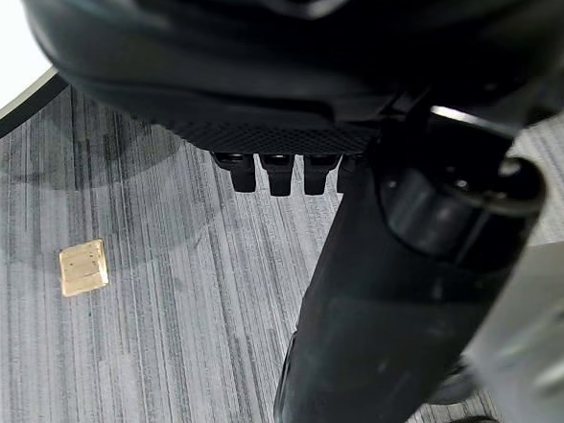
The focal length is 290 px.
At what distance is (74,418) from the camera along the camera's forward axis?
0.628 metres

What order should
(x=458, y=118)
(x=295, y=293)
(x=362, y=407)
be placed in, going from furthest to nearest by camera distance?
(x=295, y=293), (x=362, y=407), (x=458, y=118)

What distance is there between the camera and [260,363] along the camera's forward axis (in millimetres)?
584

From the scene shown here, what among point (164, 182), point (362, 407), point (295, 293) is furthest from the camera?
point (164, 182)

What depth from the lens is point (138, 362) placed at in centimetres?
63.6

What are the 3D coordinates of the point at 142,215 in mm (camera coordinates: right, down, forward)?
(-343, 11, 741)

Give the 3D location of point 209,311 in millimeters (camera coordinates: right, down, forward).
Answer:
(-157, 219, 636)

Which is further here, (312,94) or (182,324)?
(182,324)

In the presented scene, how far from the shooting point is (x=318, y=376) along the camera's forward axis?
7.2 centimetres

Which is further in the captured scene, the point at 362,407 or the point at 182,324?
the point at 182,324

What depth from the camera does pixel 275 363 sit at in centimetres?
57.8

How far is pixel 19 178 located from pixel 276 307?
0.819 meters

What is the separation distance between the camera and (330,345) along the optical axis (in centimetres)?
6.4

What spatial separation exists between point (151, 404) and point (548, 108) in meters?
0.764

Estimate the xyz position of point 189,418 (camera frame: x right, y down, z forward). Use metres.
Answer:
(-0.186, 0.419, 0.581)

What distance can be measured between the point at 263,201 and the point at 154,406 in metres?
0.488

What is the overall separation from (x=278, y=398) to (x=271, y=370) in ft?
1.731

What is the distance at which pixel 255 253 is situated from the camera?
0.652m

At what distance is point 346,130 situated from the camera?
61 millimetres

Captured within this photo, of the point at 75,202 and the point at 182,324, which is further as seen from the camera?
the point at 75,202

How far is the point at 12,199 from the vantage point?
2.763 feet

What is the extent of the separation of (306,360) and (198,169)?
0.723m

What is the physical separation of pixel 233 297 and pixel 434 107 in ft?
2.079
